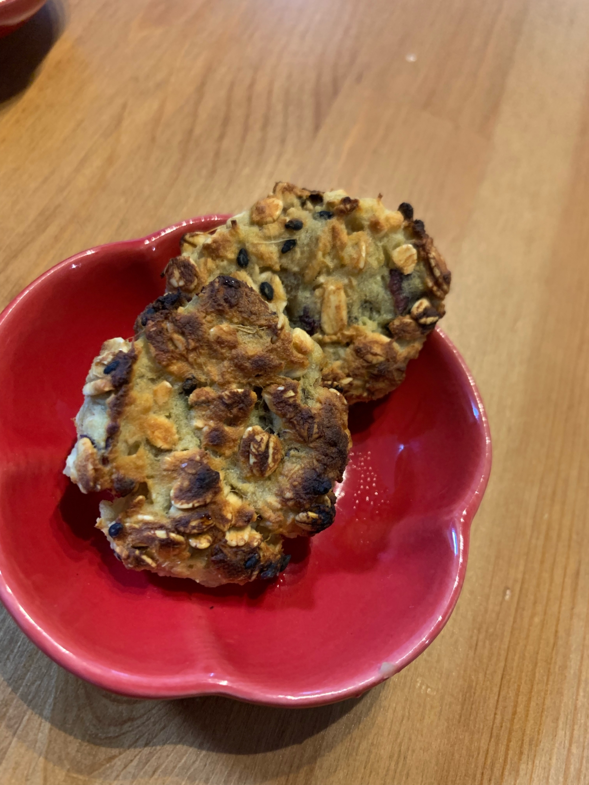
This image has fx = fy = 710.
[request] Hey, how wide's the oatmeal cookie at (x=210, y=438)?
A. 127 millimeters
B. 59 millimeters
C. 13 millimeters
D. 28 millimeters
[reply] B.
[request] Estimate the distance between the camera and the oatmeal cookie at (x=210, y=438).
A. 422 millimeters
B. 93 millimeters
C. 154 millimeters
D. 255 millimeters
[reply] C.
